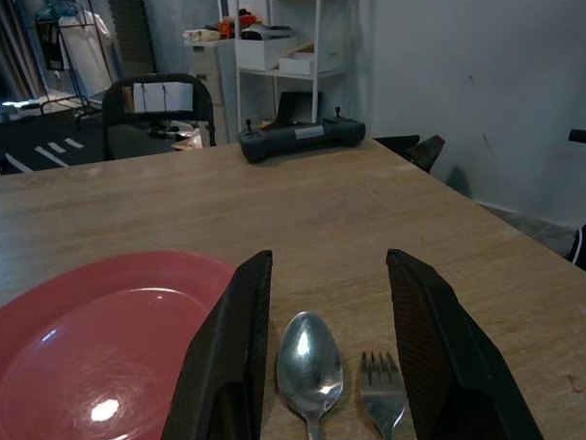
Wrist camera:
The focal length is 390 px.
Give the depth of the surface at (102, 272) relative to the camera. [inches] 13.4 inches
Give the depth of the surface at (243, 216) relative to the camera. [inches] 17.7 inches
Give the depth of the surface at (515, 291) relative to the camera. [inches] 12.3 inches
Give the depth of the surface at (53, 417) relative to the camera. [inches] 9.1 inches
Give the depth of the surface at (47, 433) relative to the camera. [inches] 8.7 inches
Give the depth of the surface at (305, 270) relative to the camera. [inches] 13.8 inches
